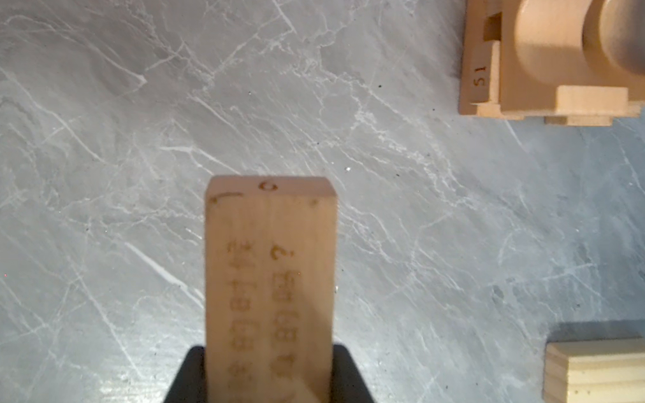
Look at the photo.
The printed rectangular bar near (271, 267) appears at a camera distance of 8.2 cm.
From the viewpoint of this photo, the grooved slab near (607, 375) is 24.3 cm away.
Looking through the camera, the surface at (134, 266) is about 18.4 cm away.
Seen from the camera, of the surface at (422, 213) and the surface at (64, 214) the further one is the surface at (422, 213).
